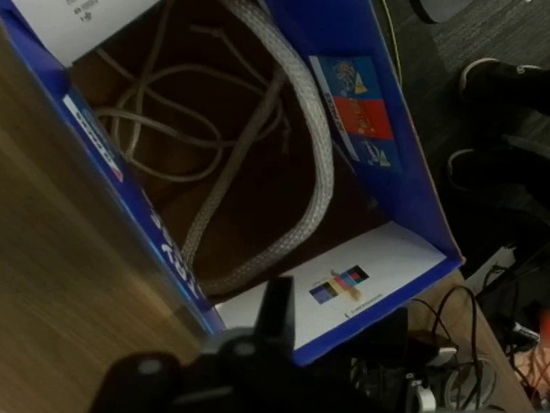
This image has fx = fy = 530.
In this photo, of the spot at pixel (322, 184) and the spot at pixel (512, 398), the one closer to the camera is the spot at pixel (322, 184).
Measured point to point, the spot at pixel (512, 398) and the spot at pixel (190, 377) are 76.5 centimetres apart.
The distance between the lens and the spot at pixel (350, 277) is 36.4 centimetres.
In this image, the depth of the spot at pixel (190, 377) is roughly 11.4 centimetres.
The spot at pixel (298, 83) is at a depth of 33.5 centimetres.
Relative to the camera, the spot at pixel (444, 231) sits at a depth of 34.3 centimetres.
